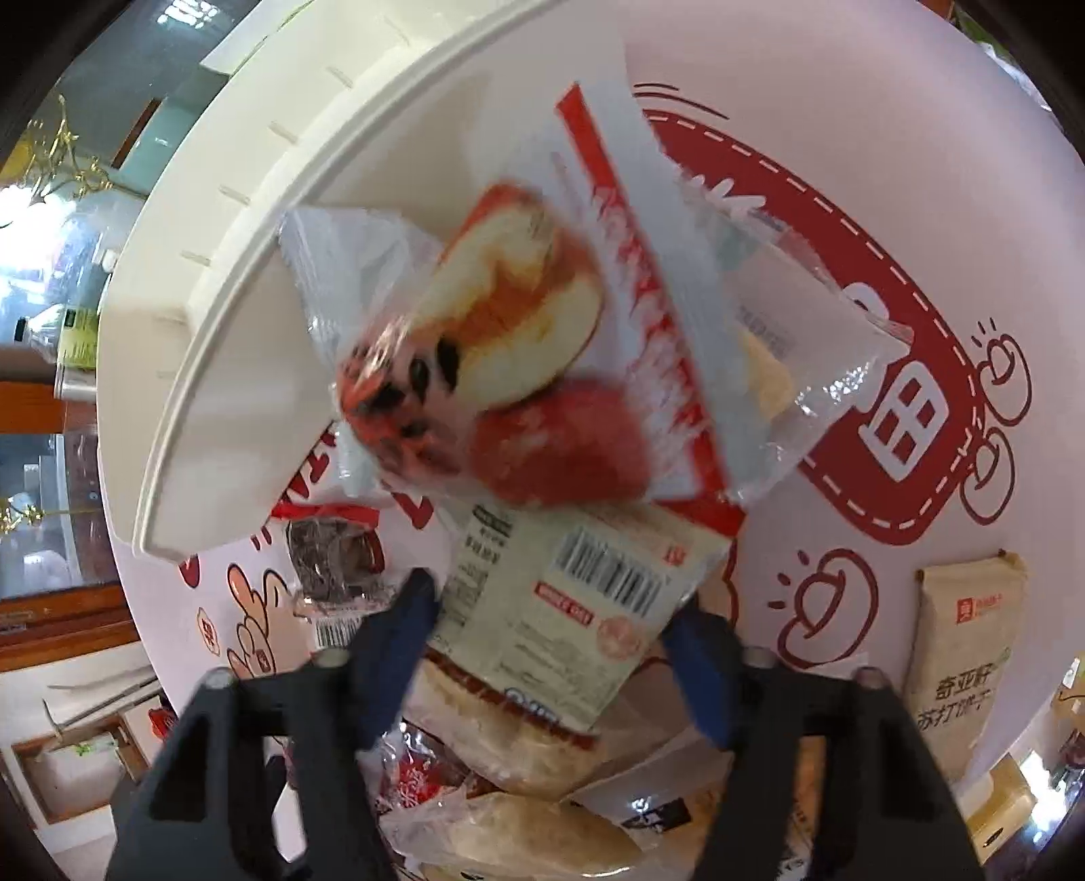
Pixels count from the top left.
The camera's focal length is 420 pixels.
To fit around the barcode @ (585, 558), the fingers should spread 11 mm.
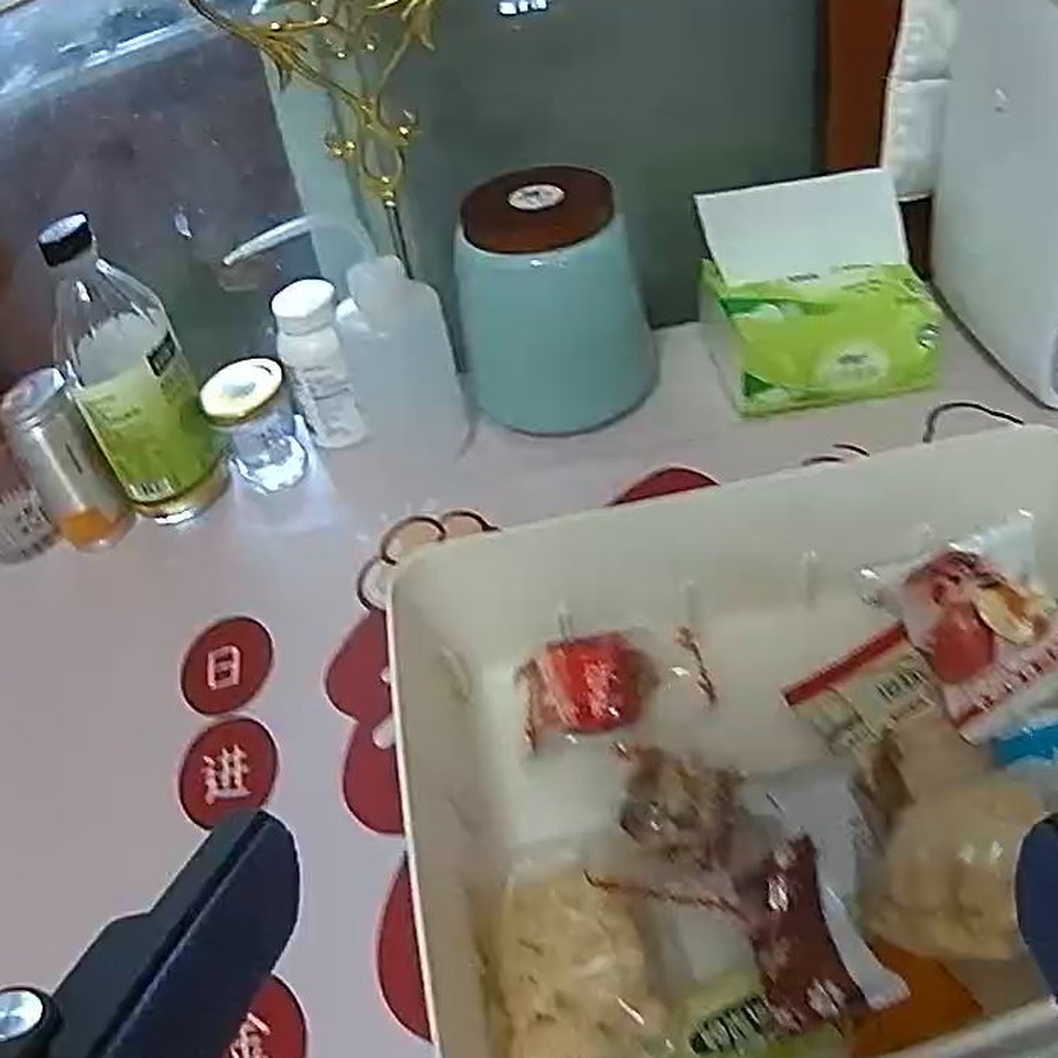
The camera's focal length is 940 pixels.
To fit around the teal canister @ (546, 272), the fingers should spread 99 mm.
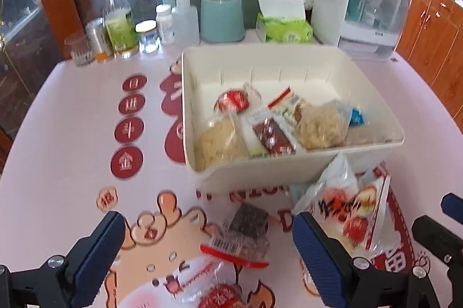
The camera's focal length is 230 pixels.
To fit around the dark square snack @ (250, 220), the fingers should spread 41 mm.
